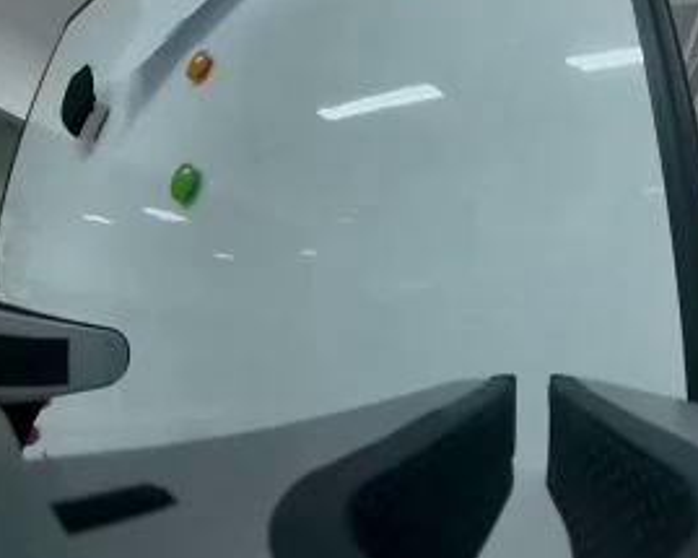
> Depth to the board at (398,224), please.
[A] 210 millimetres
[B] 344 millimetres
A
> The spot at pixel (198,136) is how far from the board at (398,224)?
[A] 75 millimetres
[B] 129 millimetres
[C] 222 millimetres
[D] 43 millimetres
C
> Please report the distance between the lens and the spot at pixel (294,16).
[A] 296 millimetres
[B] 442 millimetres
A
